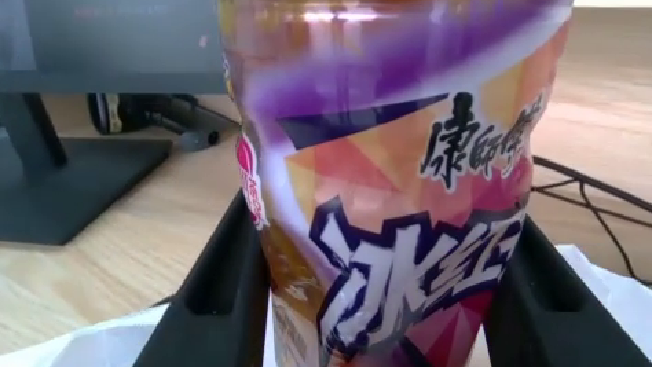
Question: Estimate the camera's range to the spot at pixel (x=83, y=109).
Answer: 575 millimetres.

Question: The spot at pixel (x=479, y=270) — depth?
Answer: 80 millimetres.

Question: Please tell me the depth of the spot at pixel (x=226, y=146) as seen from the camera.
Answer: 505 millimetres.

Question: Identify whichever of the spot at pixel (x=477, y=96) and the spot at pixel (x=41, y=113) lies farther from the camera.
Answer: The spot at pixel (x=41, y=113).

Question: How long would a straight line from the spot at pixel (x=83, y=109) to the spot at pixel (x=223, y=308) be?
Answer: 576 millimetres.

